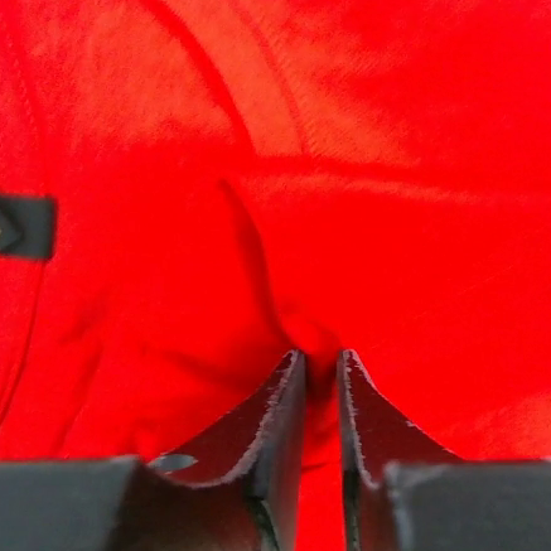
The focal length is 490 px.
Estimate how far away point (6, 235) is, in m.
0.123
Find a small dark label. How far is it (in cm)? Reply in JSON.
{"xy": [11, 223], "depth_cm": 12.3}
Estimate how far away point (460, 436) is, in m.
0.184
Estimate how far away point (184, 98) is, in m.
0.132
